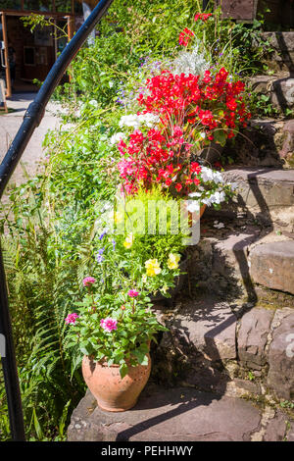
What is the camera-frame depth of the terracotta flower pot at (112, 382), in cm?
171.5
